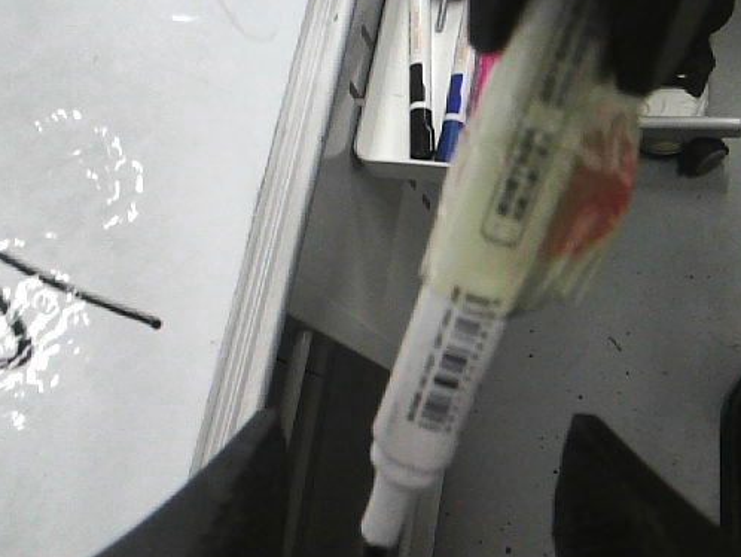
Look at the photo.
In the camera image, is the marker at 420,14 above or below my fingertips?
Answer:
above
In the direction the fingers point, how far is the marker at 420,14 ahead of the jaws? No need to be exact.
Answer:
41 centimetres
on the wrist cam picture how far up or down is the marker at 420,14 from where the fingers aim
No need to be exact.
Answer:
5 centimetres up
